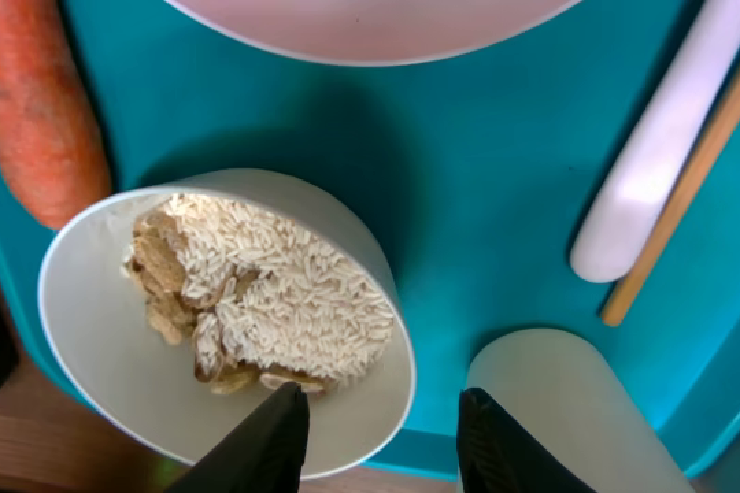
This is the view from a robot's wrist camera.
> If you covered the right half of this photo with your hand, would most of the carrot still be visible?
yes
> Which side, right or left, should the arm veer to avoid clipping the white bowl located at (130, 371)?
right
